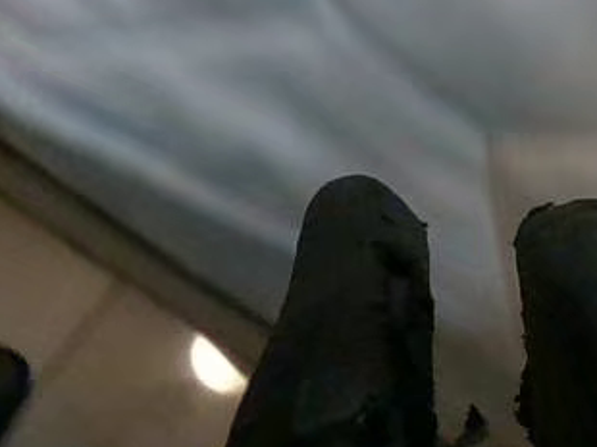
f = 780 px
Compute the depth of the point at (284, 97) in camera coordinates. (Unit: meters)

Approx. 0.144 meters.

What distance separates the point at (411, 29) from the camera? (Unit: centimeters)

Approx. 12.5 centimeters.

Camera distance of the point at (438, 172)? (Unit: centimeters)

Approx. 13.7 centimeters.

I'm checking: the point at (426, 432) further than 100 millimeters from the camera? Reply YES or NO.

NO.

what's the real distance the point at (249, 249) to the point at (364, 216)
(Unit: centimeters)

Approx. 9.3 centimeters.

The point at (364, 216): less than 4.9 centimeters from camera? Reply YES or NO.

NO.

